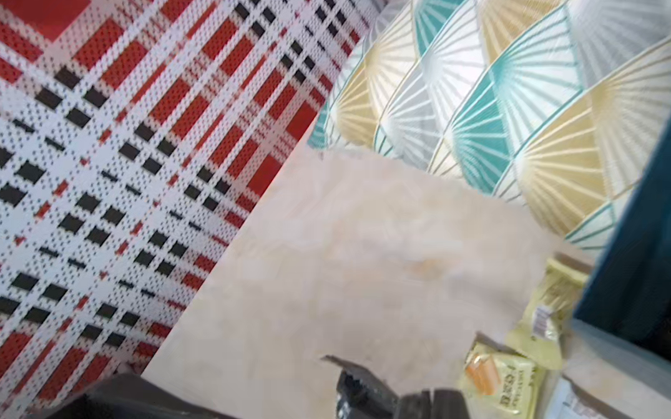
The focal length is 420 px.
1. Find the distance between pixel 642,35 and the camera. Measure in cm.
25.6 cm
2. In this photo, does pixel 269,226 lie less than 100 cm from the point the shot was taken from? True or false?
true
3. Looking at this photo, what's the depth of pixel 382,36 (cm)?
42.7 cm
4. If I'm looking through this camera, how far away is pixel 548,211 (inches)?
11.4 in
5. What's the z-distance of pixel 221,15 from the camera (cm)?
68.5 cm
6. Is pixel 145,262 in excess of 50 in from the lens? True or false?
false
